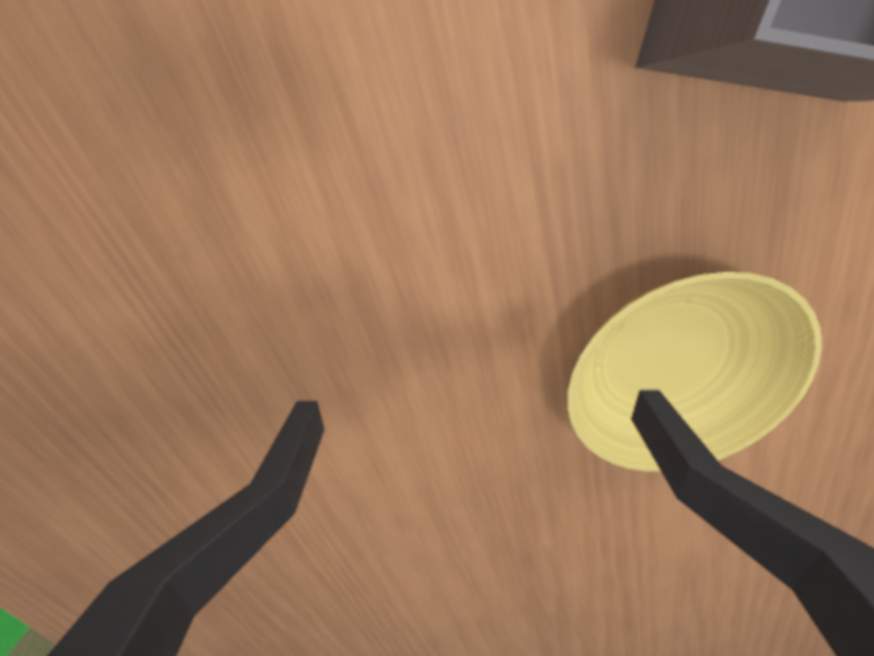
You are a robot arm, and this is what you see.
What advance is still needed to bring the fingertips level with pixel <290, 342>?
Around 8.8 centimetres to go.

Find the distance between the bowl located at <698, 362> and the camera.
Looks like 23.0 centimetres.

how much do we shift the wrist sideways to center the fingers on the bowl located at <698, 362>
Estimate: 14.5 centimetres to the right.

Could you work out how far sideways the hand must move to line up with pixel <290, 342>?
It comes to 10.4 centimetres to the left.

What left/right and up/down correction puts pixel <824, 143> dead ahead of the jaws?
Roughly 17.4 centimetres to the right and 7.7 centimetres up.

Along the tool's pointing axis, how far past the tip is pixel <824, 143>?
9.2 centimetres in the pointing direction.

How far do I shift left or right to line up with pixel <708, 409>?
About 15.6 centimetres to the right.

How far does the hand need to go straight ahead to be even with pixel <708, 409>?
Pixel <708, 409>: 7.4 centimetres.

